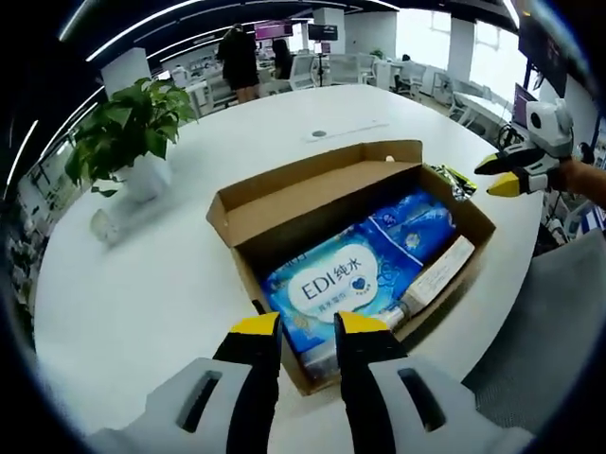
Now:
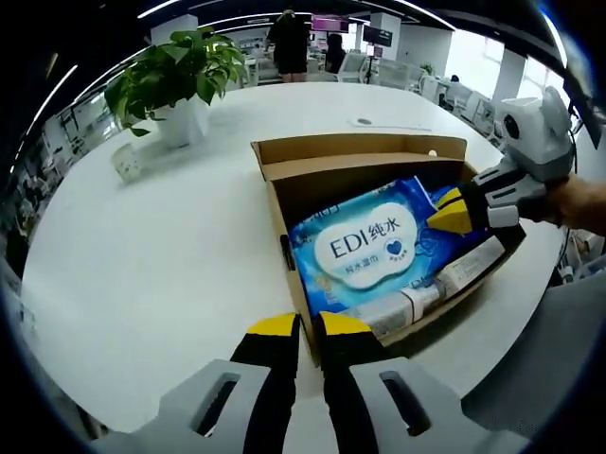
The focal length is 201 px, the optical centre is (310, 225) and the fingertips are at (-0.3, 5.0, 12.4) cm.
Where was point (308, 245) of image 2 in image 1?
[282, 290]
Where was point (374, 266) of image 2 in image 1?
[343, 302]
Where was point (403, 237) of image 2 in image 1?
[366, 274]
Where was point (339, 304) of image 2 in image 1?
[317, 338]
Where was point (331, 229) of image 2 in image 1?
[301, 274]
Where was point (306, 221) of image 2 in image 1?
[278, 271]
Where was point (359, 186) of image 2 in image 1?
[321, 232]
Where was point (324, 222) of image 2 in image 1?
[294, 269]
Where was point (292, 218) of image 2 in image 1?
[264, 269]
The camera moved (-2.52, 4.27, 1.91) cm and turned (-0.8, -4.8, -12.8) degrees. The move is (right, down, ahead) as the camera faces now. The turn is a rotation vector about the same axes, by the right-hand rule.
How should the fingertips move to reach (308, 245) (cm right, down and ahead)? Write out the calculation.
Same point in image 1: (282, 290)
Lens distortion: too large to triangulate
Estimated depth ≈ 19.3 cm
Right of the camera = (x − centre x) × depth ÷ focal length = (308 − 310) × 19.3 ÷ 201 = -0.2 cm
Down from the camera = (y − centre y) × depth ÷ focal length = (245 − 225) × 19.3 ÷ 201 = 1.9 cm
Offset = (right, down, depth) − fingertips = (-0.2, 1.9, 19.3) − (-0.3, 5.0, 12.4) = (0.1, -3.1, 6.9) cm
Would closing now pinch that exact spot? no
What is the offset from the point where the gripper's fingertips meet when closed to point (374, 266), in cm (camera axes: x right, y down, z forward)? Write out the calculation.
Same point in image 1: (343, 302)
Lens distortion: small
Corrected for the turn = (343, 302) rotated by (0.8, 4.8, 12.8) degrees = (342, 307)
Parallax in y = 307 − 266 = 41 px
Pixels from centre = 307 − 225 = 82 px
Depth = (focal length × move down − pixels from centre × move ahead) ÷ parallax = (201 × 4.27 − 82 × 1.91) ÷ 41 = (858.27 − 156.62) ÷ 41 = 701.65 ÷ 41 = 17.1 cm
Right of the camera ≈ 5.8 cm
Down from the camera ≈ 3.7 cm
Offset = (right, down, depth) − fingertips = (5.8, 3.7, 17.1) − (-0.3, 5.0, 12.4) = (6.1, -1.3, 4.7) cm
Would closing now pinch that exact spot? no
